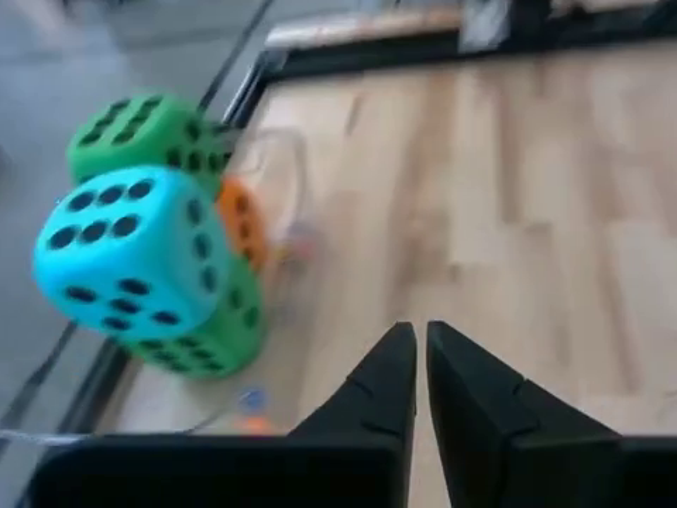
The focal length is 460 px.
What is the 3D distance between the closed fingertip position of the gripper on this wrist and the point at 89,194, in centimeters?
25.2

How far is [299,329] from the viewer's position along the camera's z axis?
1.270 ft

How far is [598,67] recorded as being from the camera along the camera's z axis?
19.91 inches

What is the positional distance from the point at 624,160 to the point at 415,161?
203 mm

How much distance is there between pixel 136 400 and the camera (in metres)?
0.386

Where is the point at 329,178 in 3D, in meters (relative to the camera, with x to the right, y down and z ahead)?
(-0.009, -0.082, 0.502)

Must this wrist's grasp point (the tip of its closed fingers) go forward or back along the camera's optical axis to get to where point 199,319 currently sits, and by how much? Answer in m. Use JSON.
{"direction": "forward", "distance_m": 0.183}

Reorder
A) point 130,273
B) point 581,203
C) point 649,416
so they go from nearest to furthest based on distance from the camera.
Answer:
point 130,273 < point 649,416 < point 581,203

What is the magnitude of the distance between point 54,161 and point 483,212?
9.061 feet

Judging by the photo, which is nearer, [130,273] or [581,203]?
[130,273]

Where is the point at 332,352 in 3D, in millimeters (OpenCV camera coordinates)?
(-4, 78, 366)

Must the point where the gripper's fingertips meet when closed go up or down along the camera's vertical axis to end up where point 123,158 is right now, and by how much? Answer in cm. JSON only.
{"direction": "up", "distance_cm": 8.3}

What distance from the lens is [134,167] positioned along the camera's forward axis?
1.039 feet

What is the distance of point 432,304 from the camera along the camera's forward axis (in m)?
0.368

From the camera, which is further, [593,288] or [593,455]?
[593,288]

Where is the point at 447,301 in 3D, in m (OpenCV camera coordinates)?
(0.090, 0.039, 0.366)

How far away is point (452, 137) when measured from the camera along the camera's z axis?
1.616 ft

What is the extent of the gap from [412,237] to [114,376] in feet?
0.924

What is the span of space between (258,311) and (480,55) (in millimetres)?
436

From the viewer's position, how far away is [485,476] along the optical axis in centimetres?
6.4

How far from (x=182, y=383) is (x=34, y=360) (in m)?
1.644

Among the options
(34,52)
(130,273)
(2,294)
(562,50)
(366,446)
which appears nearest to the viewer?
(366,446)

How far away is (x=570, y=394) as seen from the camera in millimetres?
294

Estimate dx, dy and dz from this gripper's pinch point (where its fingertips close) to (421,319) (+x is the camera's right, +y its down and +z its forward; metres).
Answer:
(0.047, 0.032, 0.254)

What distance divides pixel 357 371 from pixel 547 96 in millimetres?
519

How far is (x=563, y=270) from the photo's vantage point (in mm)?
354

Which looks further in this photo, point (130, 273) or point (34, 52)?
point (34, 52)
